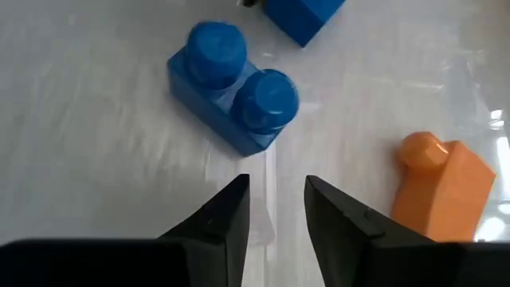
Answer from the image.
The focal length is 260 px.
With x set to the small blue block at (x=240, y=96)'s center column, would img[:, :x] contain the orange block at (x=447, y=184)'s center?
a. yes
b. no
b.

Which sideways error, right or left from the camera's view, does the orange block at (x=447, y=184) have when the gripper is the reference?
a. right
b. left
a.

